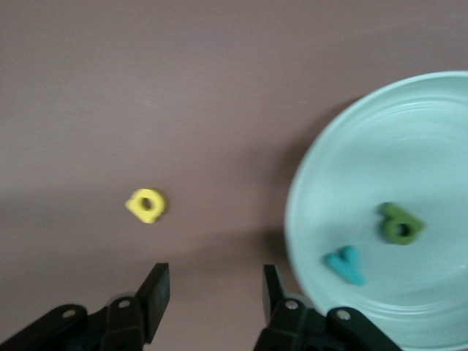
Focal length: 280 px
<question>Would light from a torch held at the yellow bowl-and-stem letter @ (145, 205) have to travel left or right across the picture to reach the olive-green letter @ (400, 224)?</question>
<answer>right</answer>
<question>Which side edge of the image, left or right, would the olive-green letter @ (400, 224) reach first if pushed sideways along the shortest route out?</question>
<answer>right</answer>
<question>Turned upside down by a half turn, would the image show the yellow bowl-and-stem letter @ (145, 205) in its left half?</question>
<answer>no</answer>
